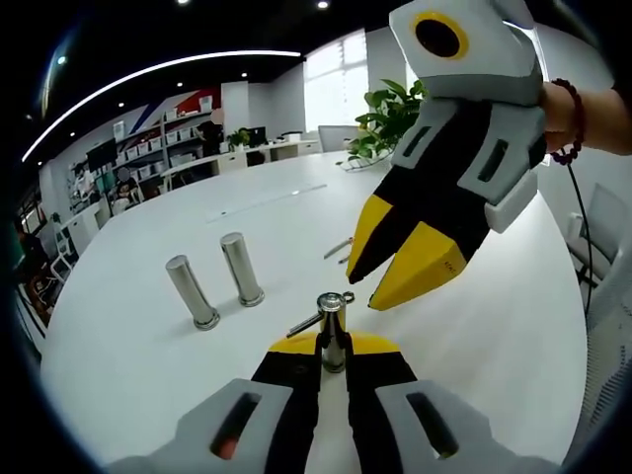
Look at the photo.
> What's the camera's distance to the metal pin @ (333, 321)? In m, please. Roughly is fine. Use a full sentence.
From the viewpoint of this photo, the metal pin @ (333, 321) is 0.10 m away.
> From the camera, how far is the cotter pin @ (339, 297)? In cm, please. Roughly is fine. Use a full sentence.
Looking through the camera, the cotter pin @ (339, 297) is about 10 cm away.
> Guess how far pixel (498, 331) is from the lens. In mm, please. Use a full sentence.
Pixel (498, 331) sits 124 mm from the camera.
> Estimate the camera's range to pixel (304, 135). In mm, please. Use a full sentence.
From the lens, pixel (304, 135) is about 4019 mm away.
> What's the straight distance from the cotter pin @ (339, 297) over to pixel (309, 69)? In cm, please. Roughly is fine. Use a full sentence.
As the crow flies, the cotter pin @ (339, 297) to pixel (309, 69) is 482 cm.
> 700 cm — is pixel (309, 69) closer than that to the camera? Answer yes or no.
Yes.
